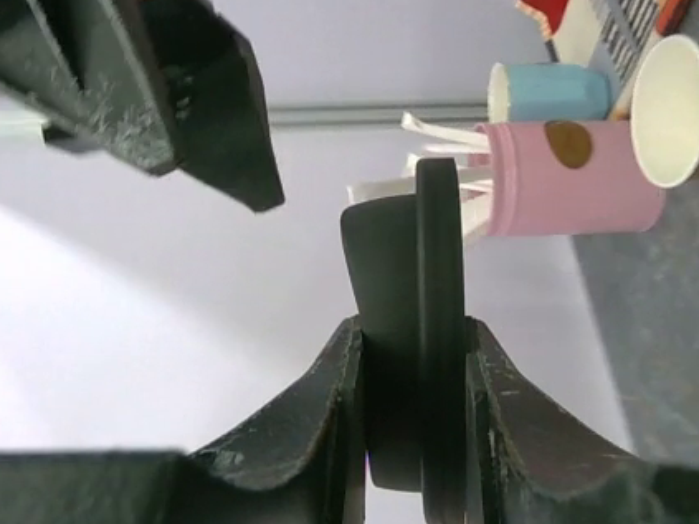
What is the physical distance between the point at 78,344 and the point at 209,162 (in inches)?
22.46

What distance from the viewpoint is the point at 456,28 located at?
83.5 cm

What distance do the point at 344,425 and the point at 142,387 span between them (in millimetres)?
690

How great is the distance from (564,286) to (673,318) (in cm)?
24.9

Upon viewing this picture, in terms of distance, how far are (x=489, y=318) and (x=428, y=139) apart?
298 mm

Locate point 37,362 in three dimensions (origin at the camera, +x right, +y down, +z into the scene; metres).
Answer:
(-0.341, 0.111, 0.760)

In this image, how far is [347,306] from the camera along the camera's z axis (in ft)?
2.567

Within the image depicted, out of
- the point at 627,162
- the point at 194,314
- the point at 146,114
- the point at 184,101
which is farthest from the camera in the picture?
the point at 194,314

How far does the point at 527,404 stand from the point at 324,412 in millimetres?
30

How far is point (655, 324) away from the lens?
569 mm

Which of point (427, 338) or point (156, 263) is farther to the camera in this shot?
point (156, 263)

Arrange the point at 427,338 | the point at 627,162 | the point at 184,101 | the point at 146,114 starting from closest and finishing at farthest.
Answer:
the point at 427,338 → the point at 146,114 → the point at 184,101 → the point at 627,162

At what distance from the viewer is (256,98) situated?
0.907ft

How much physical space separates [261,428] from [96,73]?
0.500 feet

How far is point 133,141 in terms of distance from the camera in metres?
0.197

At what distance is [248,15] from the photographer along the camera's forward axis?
0.813 meters

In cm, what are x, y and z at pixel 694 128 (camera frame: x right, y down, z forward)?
(20.6, -8.0, 36.3)

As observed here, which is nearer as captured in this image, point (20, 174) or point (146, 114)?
point (146, 114)

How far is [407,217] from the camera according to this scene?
0.135 metres

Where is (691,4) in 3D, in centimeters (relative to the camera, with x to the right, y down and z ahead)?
(26.9, -20.4, 47.7)

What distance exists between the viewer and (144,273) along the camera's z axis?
2.689 feet

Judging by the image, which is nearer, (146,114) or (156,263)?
(146,114)

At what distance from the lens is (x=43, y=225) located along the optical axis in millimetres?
862
